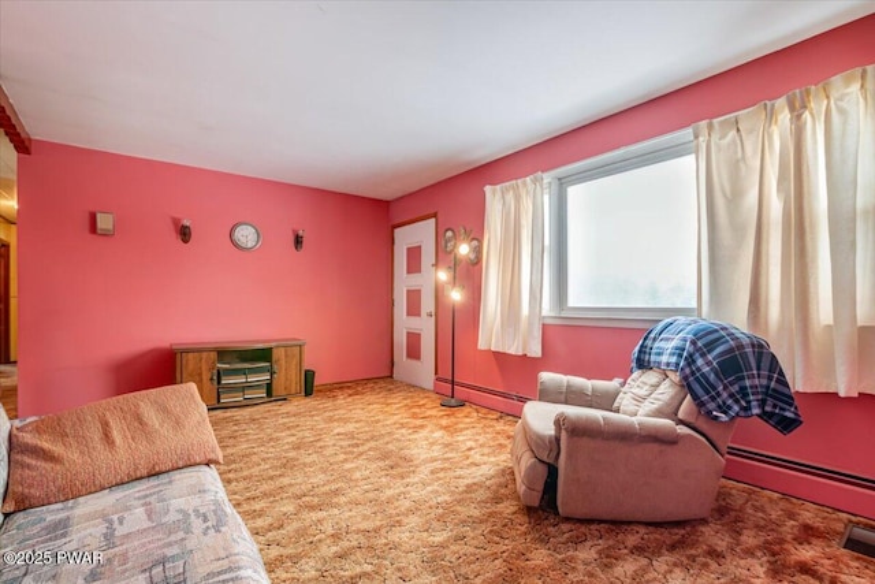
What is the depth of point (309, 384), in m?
4.609
